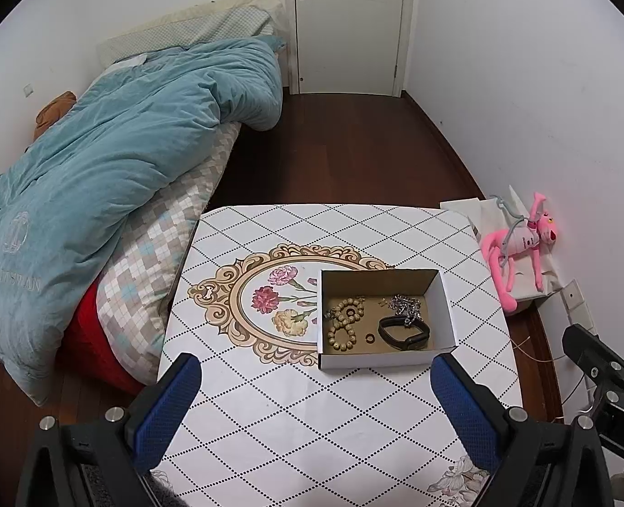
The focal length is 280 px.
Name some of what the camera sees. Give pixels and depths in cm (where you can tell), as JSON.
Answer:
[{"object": "small cardboard box", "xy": [444, 314], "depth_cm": 34.8}, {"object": "table", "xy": [294, 437], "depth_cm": 30.4}, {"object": "white door", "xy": [348, 28]}, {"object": "teal duvet", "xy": [107, 169], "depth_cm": 39.7}, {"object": "black band", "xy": [404, 334]}, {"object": "wooden bead bracelet", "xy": [344, 324]}]

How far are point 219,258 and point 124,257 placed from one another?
0.618 ft

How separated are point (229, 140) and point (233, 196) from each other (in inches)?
18.96

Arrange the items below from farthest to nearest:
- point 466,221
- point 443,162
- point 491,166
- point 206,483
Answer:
point 443,162, point 491,166, point 466,221, point 206,483

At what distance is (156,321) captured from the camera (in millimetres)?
421

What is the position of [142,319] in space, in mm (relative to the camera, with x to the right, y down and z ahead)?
(-286, 105, 399)

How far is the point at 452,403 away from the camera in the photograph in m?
0.083

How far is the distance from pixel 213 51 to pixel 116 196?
1310 mm

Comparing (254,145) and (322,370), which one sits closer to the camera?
(322,370)

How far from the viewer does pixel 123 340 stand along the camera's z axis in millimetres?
378

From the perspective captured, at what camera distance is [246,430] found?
30.9 cm

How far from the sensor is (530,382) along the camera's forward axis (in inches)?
26.90

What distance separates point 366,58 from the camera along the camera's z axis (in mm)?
1799

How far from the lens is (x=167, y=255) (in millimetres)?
482

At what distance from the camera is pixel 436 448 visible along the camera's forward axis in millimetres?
282

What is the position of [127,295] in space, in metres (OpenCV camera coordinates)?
(-0.317, 0.066, 0.400)

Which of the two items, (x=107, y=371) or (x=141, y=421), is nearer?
(x=141, y=421)

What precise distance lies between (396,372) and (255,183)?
1.153m
